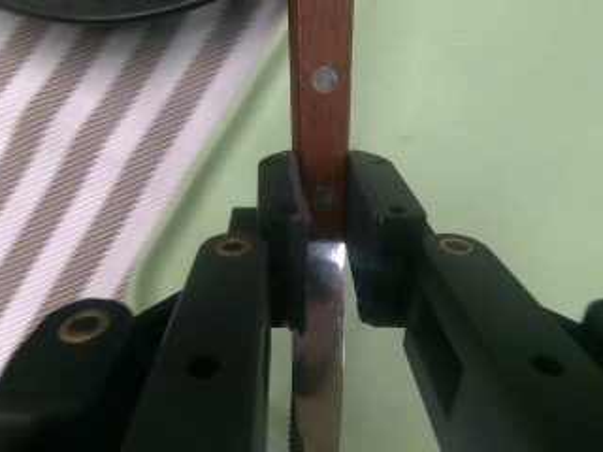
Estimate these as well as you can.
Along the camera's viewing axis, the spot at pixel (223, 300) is 0.065m out.
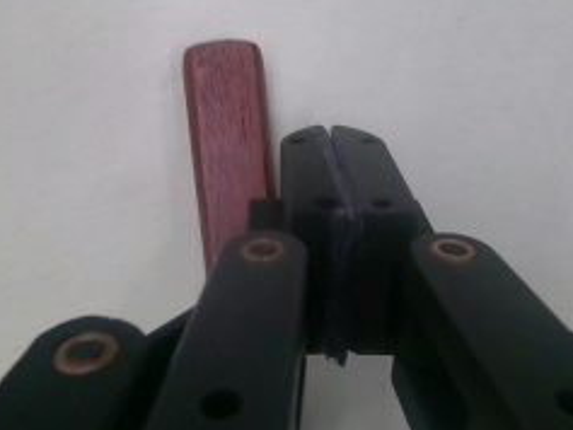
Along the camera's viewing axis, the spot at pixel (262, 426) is 0.050m out.
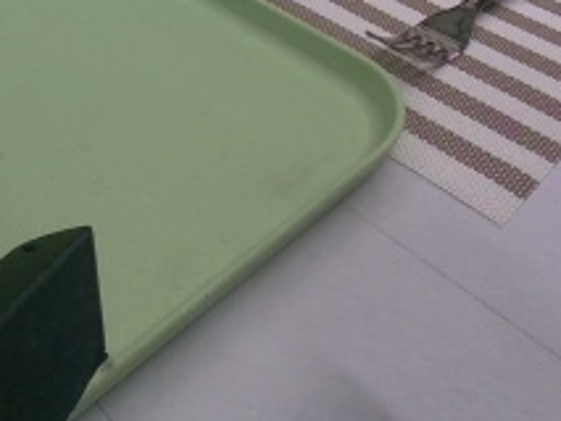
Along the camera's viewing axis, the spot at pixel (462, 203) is 0.196m out.
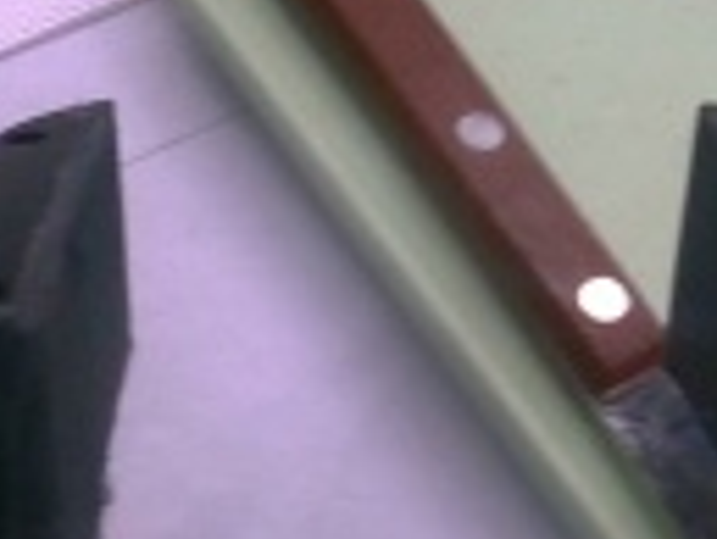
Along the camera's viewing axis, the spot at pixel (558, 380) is 0.151m out.
